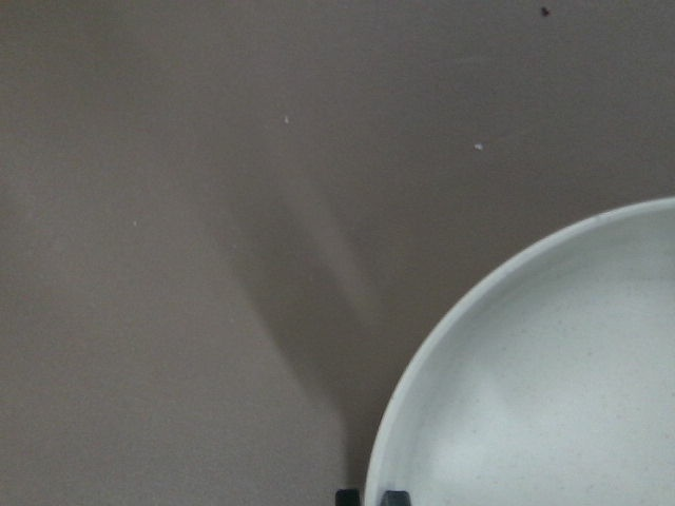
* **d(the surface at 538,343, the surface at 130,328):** 130 millimetres
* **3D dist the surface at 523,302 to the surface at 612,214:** 38 millimetres
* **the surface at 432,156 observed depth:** 158 millimetres
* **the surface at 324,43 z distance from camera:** 154 millimetres
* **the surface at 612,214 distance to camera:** 153 millimetres
